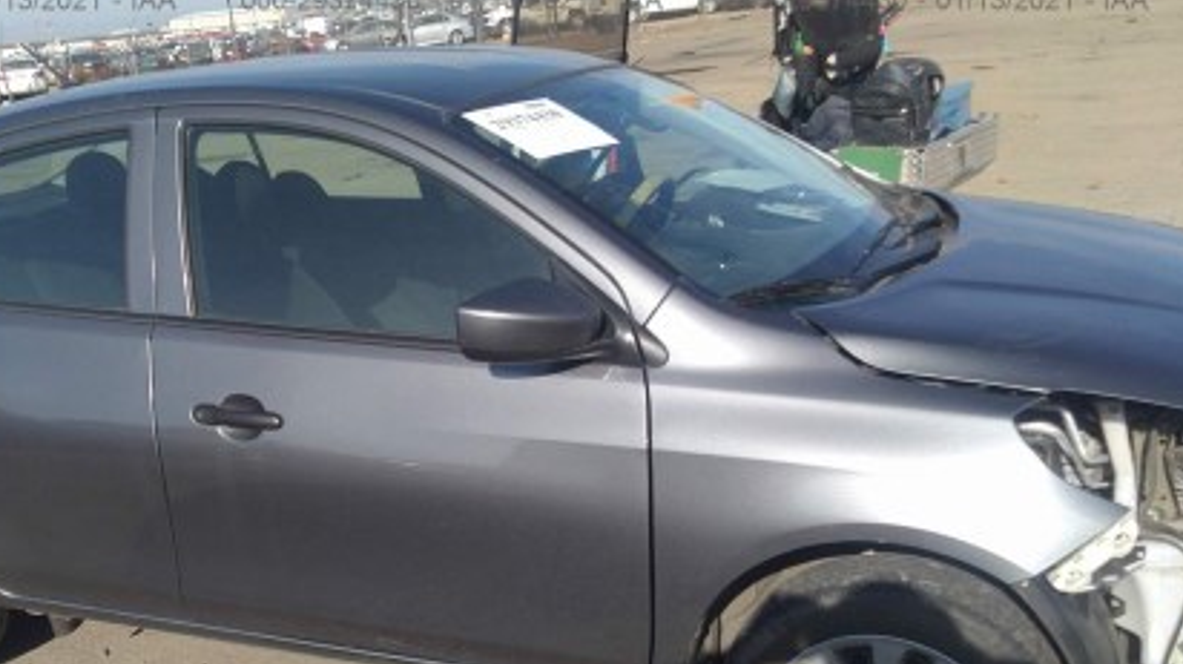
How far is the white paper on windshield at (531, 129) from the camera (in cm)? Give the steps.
Endpoints: (462, 116), (617, 144)
Physical size ≈ 38.7 cm
Size in the image = √((617 - 462)² + (144 - 116)²) = 158 px
Focal length ≈ 1380 px
Depth = focal length × physical size / size in the image = 1380 × 38.7 / 158 = 338.0 cm
